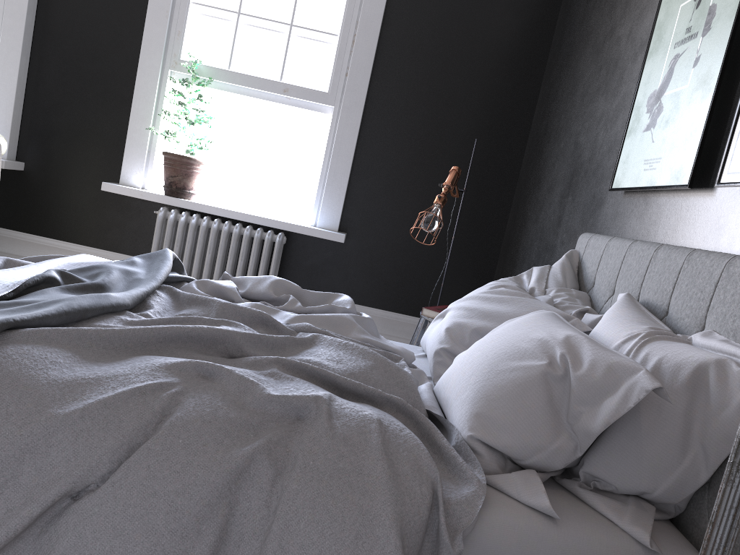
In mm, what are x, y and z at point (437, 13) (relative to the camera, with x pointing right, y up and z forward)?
(551, 2257, 5222)

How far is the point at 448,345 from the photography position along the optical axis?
2.50 meters

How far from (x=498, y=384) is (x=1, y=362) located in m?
1.26

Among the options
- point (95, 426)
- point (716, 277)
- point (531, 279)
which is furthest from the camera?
point (531, 279)

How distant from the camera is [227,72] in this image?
204 inches

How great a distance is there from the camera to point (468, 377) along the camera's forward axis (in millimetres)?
1874

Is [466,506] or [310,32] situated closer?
[466,506]

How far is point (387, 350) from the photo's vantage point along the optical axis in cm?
243

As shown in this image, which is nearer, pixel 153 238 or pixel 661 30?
pixel 661 30

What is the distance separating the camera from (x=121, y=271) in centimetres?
246

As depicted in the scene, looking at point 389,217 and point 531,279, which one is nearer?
point 531,279

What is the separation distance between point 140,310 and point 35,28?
4.15 meters

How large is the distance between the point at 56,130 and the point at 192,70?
1354 mm

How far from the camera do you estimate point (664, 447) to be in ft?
5.31

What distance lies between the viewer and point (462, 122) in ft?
17.5

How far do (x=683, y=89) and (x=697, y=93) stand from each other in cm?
14

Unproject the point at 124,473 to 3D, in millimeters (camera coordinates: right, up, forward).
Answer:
(-537, -401, 1402)

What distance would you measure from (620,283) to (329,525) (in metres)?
1.61

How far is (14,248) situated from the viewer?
5.47 m

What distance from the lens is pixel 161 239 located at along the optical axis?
5.20 m

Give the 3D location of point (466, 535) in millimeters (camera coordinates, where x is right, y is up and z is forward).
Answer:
(220, -559, 1463)

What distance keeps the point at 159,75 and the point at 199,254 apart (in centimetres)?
148

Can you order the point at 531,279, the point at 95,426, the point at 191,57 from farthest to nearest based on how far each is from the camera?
the point at 191,57
the point at 531,279
the point at 95,426
